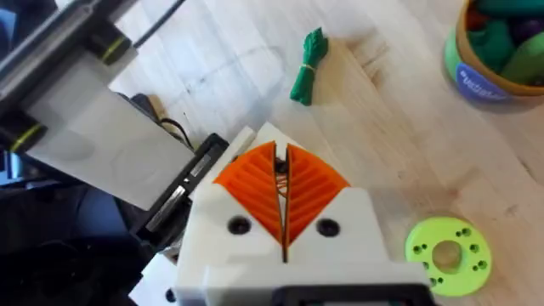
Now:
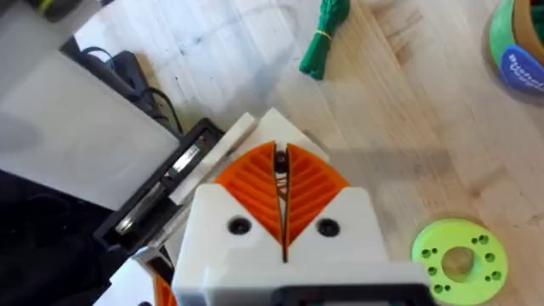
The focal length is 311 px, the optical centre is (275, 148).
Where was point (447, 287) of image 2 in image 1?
[440, 280]
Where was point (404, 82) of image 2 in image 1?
[380, 102]
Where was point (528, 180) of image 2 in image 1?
[498, 177]
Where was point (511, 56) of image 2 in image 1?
[462, 72]
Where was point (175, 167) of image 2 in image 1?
[192, 173]
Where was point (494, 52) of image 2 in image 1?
[450, 71]
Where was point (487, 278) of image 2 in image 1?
[474, 267]
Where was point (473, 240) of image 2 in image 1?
[458, 234]
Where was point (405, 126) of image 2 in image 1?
[385, 138]
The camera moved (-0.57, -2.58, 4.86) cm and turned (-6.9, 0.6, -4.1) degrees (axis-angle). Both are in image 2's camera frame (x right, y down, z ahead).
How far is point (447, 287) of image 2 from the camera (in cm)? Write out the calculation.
Match in image 1: (440, 280)
Lens distortion: small
Without the rotation = (440, 280) rotated by (6.9, -0.6, 4.1) degrees = (421, 248)
Shift in y = 248 - 287 = -39 px
Pixels from centre = 248 - 148 = 100 px
Depth = (focal length * move down - pixels from centre * move ahead) / shift = (311 * (-2.58) - 100 * 4.86) / (-39) = (-802.38 - 486) / (-39) = -1288.38 / (-39) = 33.0 cm
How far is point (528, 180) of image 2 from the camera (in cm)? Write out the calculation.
Match in image 1: (498, 177)
Lens distortion: small
Without the rotation = (498, 177) rotated by (6.9, -0.6, 4.1) degrees = (490, 155)
Shift in x = 490 - 528 = -38 px
Pixels from centre = 490 - 275 = 215 px
Depth = (focal length * move right - pixels from centre * move ahead) / shift = (311 * (-0.57) - 215 * 4.86) / (-38) = (-177.27 - 1044.9) / (-38) = -1222.17 / (-38) = 32.2 cm
